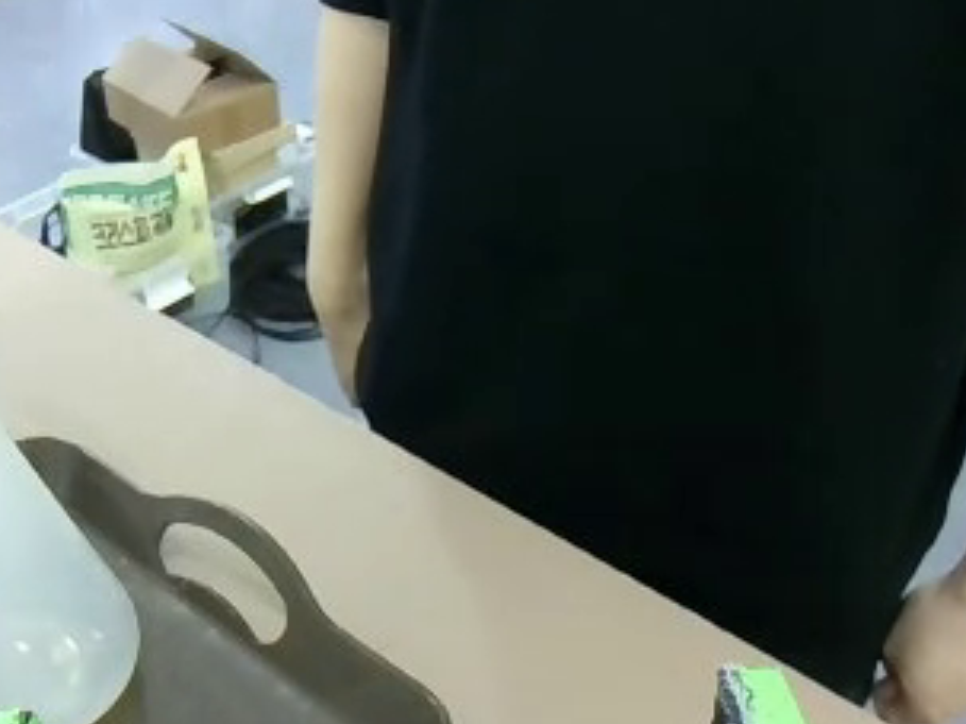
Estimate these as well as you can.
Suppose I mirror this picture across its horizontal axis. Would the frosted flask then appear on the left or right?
left

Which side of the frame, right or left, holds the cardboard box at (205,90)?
left

